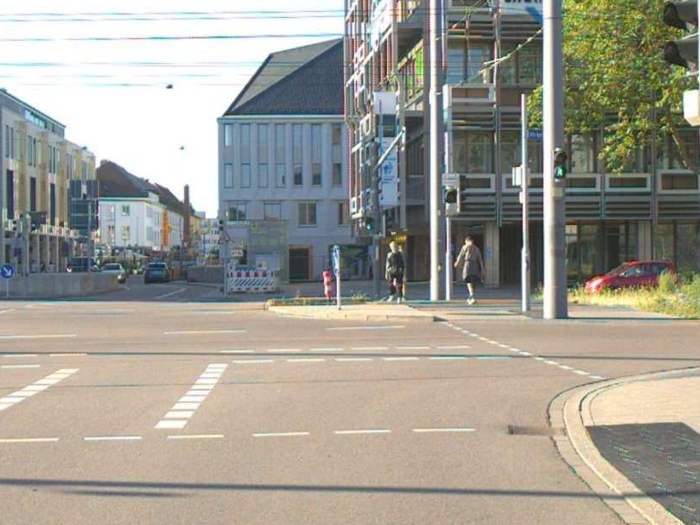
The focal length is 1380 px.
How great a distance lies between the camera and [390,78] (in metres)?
67.8

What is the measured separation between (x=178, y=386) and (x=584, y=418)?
203 inches

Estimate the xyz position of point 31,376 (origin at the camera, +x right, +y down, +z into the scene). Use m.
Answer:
(-3.92, 1.33, 17.04)

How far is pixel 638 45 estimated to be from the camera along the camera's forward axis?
217ft

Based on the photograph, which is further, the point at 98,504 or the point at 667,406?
the point at 667,406

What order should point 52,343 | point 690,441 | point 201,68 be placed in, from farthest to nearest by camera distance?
point 201,68 → point 52,343 → point 690,441

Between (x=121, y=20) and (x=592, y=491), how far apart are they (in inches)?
997

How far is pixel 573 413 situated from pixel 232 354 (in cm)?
806

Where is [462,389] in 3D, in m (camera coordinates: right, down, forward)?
(1.24, 1.33, 15.10)

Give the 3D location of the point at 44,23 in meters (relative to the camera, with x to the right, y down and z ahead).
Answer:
(-7.10, -5.31, 32.07)

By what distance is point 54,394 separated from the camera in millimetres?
14854

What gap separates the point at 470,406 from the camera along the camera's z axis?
13.2m

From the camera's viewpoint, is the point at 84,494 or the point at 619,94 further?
the point at 619,94

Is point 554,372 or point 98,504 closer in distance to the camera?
point 98,504

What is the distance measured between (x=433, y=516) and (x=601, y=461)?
256cm

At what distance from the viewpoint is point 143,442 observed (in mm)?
10934

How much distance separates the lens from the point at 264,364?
726 inches

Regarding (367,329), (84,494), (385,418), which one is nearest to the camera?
(84,494)

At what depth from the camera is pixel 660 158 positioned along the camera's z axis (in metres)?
67.6

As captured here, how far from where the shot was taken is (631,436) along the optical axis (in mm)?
11386

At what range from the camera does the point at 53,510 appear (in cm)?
811

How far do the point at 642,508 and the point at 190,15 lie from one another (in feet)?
83.9

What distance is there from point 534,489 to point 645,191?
57.6 m
